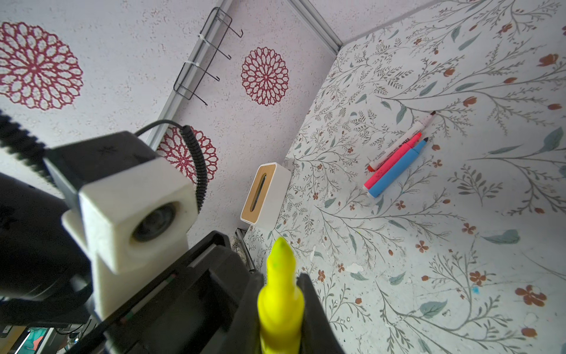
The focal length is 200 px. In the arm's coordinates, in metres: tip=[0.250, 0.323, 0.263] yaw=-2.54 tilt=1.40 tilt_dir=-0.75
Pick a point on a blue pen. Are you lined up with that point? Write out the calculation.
Blue pen: pixel (404, 162)
Where the gripper would land if lowered vertically: (279, 284)
Offset right in the image ≈ 0.043 m
Offset up in the image ≈ 0.207 m
Image right, in the arm's axes = (cos(yaw), sin(yaw)) = (cos(-2.54), sin(-2.54)) = (-0.824, -0.566)
Image up, in the arm's axes = (-sin(yaw), cos(yaw)) = (0.566, -0.824)
Move = offset right * image right + offset up * image up = 0.043 * (-0.824, -0.566) + 0.207 * (0.566, -0.824) = (0.082, -0.195) m
Goal = tip + move = (0.250, 0.323) + (0.082, -0.195) = (0.332, 0.128) m
Length of the move = sqrt(0.082^2 + (-0.195)^2) = 0.212 m
Lined up (within 0.02 m)? 0.212 >= 0.02, so no
